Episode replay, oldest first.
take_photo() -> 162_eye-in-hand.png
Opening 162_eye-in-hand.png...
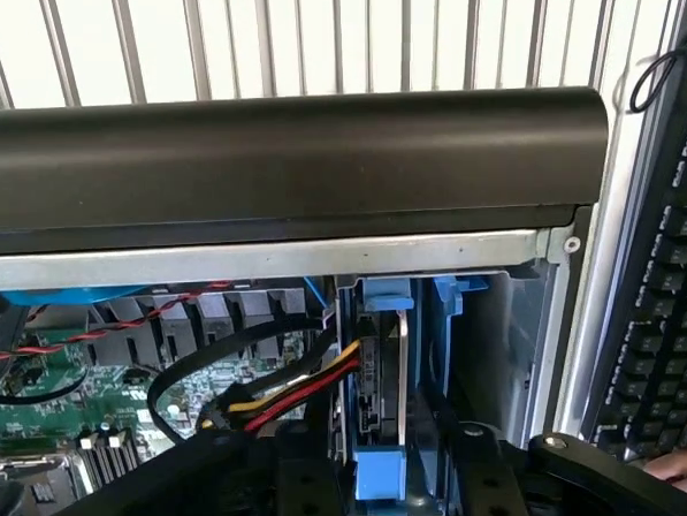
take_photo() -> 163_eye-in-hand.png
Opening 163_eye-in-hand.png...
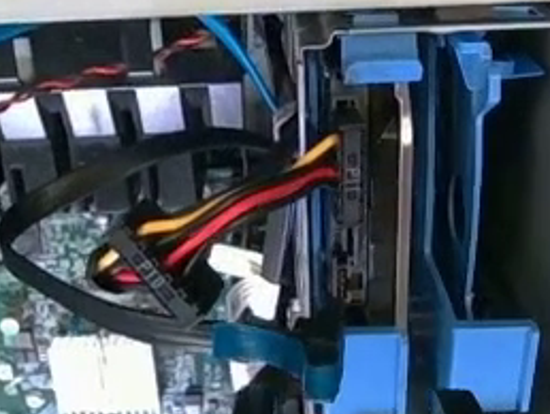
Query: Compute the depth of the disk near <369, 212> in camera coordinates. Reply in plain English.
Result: Somewhere near 19.9cm.
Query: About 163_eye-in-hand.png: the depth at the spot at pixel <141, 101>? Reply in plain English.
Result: Around 24.1cm.
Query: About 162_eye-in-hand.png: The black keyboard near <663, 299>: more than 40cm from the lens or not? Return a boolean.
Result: false
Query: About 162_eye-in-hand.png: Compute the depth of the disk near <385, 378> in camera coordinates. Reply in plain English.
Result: Close to 17.3cm.
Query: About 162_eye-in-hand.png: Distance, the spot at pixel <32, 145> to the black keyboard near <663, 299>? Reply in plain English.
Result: Estimated: 35.2cm.
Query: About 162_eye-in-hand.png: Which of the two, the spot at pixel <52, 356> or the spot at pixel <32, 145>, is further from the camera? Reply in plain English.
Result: The spot at pixel <52, 356> is more distant.
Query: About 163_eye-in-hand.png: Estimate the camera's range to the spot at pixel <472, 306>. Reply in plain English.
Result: It's 23.6cm away.
